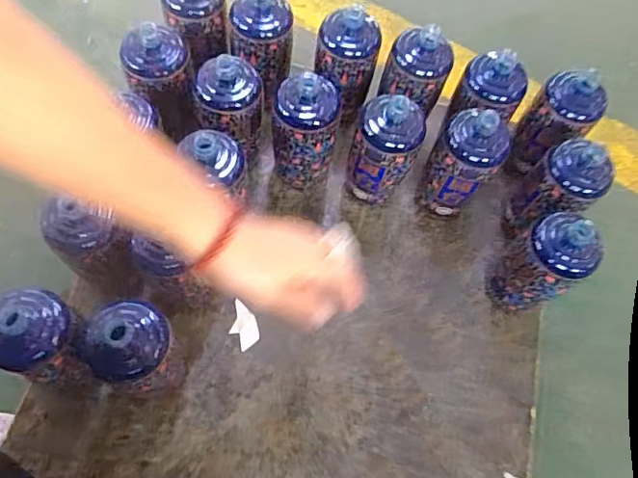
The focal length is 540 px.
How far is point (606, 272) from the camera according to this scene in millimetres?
844

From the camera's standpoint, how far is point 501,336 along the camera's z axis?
28.41 inches

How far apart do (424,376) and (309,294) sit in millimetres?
323

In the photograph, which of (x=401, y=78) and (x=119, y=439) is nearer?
(x=119, y=439)

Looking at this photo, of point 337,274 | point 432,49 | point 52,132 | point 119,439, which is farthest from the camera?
point 432,49

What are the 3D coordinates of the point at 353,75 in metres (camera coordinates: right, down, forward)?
(0.045, -0.215, 0.713)

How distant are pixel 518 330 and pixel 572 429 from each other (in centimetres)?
19.4

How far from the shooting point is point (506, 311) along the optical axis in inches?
28.96

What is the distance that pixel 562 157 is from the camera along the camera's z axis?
66.4cm

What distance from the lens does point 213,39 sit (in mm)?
709

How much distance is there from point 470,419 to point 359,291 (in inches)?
12.59

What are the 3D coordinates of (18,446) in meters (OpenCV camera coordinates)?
(-0.337, 0.233, 0.609)

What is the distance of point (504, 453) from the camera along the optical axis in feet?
2.176

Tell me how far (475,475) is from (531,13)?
1007 mm

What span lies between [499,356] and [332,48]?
454mm

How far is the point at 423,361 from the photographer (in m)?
0.689

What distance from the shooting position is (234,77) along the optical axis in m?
0.637

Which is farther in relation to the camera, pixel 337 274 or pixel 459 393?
pixel 459 393

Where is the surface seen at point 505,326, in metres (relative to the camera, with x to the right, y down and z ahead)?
(0.251, 0.117, 0.728)

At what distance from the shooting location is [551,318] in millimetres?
845

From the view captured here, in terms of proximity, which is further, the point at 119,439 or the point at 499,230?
the point at 499,230

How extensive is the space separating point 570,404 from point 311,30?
2.593 ft

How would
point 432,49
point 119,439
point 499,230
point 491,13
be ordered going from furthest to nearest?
point 491,13 → point 499,230 → point 432,49 → point 119,439
